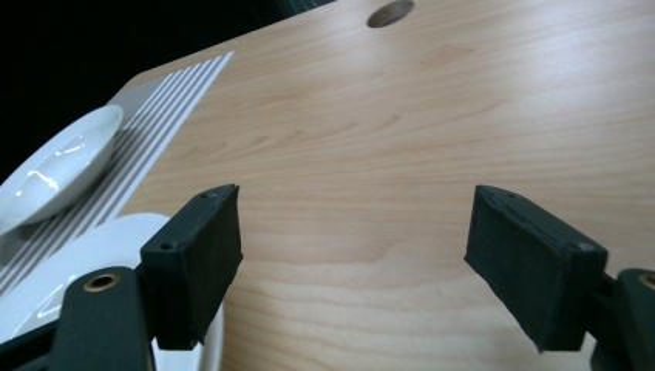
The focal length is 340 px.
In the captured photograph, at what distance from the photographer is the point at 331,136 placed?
253 millimetres

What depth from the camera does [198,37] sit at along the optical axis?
4.558 feet

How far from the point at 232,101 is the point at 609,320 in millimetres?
367

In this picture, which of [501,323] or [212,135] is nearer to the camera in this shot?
[501,323]

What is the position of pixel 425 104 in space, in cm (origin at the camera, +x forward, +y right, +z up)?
(22.9, 6.8, 5.6)

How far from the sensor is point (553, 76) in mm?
198

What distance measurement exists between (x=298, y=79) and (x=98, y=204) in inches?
10.12

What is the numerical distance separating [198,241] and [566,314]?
79 mm

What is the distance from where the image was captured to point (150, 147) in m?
0.394

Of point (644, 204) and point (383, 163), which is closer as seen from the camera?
point (644, 204)

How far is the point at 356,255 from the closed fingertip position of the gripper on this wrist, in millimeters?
75

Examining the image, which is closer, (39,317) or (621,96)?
(621,96)

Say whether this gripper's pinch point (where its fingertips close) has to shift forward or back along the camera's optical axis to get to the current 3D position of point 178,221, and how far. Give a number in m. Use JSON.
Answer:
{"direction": "back", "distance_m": 0.036}

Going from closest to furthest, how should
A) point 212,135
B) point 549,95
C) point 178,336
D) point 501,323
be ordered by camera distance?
point 178,336 → point 501,323 → point 549,95 → point 212,135

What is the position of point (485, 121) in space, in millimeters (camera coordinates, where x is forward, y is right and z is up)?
(199, 95, 39)

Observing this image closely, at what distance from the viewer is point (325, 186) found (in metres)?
0.224

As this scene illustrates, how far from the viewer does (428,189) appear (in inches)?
7.37

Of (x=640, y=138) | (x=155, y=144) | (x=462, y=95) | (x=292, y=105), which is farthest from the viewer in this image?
(x=155, y=144)

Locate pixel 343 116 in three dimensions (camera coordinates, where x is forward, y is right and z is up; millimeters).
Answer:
(262, 14, 54)

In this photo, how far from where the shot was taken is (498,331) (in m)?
0.132

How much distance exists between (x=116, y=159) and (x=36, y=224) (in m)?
0.126

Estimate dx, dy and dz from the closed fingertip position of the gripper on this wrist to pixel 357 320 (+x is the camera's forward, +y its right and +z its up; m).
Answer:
(0.047, 0.006, -0.056)

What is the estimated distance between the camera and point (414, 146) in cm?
21.2

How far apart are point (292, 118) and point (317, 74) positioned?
58mm

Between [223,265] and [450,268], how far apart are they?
11.1 cm

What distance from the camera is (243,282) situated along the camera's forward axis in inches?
8.01

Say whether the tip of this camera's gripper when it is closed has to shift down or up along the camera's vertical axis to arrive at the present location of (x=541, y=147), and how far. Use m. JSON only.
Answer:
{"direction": "up", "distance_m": 0.028}
